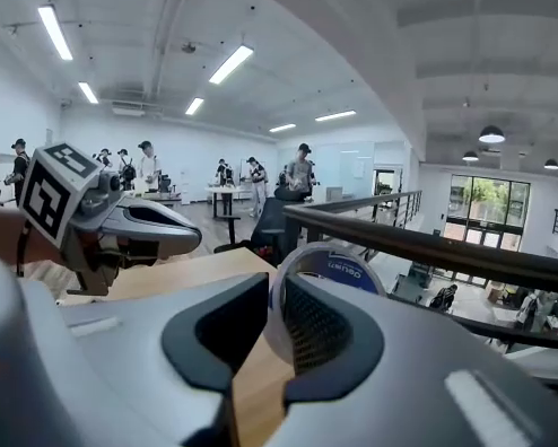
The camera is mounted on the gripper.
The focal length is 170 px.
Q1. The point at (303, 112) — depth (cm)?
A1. Somewhere near 526cm.

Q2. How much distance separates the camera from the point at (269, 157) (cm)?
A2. About 692cm.

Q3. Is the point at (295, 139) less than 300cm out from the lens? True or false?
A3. false

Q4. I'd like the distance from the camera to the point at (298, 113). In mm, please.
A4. Depth: 5398mm.

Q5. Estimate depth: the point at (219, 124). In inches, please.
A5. The camera is 208in from the point at (219, 124).

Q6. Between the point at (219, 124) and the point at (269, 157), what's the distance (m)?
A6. I'd say 2.49m.

